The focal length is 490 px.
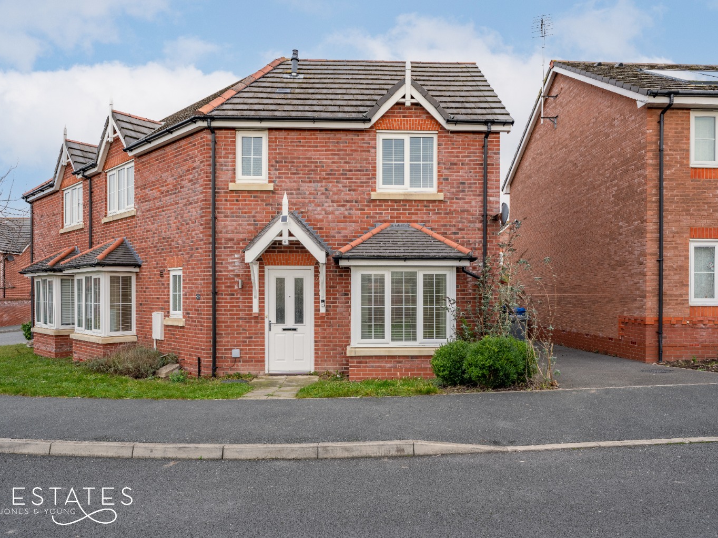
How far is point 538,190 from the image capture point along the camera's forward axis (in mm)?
18309

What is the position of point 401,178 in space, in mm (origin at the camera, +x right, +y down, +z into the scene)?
(959, -2038, 11058)

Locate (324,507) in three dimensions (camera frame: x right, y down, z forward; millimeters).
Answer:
(-314, 2150, 4407)

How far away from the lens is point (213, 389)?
9041 millimetres

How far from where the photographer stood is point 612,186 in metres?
13.4

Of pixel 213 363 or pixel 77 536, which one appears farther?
pixel 213 363

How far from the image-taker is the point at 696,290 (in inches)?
463

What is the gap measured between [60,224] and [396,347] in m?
13.3

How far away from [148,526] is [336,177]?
814 cm

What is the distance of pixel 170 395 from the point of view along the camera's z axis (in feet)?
27.9

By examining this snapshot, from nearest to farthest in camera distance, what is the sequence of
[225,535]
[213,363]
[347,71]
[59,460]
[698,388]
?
1. [225,535]
2. [59,460]
3. [698,388]
4. [213,363]
5. [347,71]

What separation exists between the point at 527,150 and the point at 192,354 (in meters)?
14.9

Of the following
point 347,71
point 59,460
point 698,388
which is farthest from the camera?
point 347,71

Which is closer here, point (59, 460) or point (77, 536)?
point (77, 536)

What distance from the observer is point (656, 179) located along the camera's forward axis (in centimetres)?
1177

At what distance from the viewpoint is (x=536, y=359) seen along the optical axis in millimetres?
8707

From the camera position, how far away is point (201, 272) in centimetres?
1088

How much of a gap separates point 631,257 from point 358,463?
10051 mm

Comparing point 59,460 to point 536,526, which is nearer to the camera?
point 536,526

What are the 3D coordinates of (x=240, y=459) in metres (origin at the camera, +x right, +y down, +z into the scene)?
(-1.38, 2.21, 5.66)

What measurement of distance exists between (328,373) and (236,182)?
4676mm

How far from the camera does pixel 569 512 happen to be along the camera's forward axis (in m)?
4.27

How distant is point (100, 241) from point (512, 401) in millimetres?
12328
